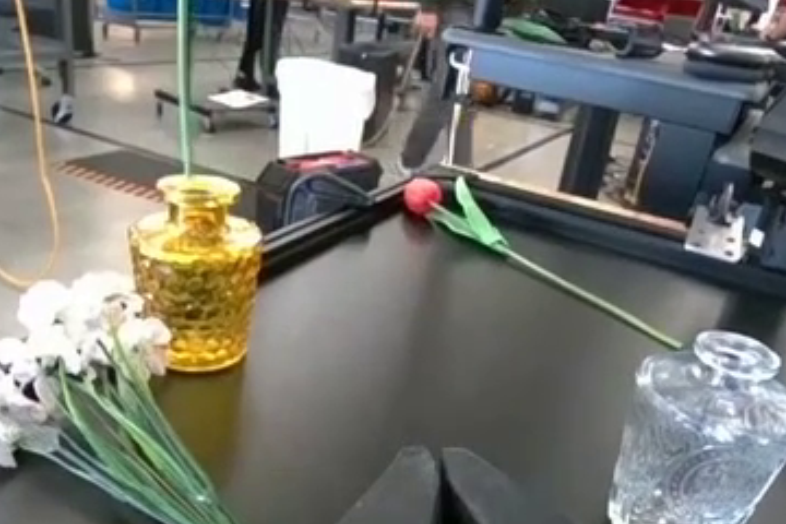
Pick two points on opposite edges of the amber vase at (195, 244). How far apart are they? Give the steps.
Actual span: about 10.9 cm
Endpoints: (195, 175), (195, 372)
Apparent span = 372 - 175 = 197 px
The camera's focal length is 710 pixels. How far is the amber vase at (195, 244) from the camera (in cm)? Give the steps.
Depth = focal length * actual span / apparent span = 710 * 10.9 / 197 = 39.3 cm
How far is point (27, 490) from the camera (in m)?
0.306
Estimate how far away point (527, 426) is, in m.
0.402
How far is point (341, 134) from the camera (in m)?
3.214
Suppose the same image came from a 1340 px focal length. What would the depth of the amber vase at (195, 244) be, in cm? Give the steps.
Depth = focal length * actual span / apparent span = 1340 * 10.9 / 197 = 74.1 cm
